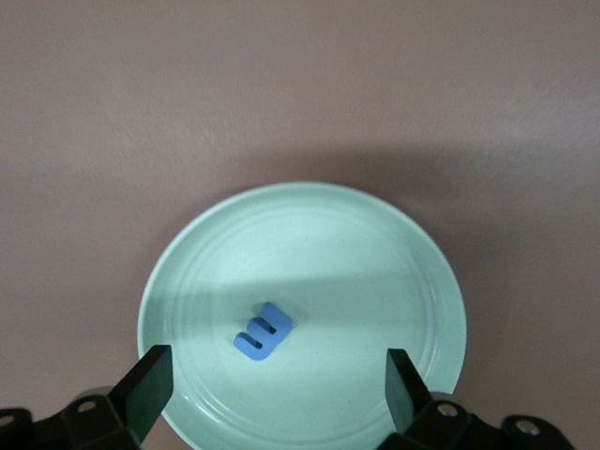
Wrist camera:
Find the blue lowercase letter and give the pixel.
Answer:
<264, 332>
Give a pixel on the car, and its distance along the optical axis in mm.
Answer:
not in view
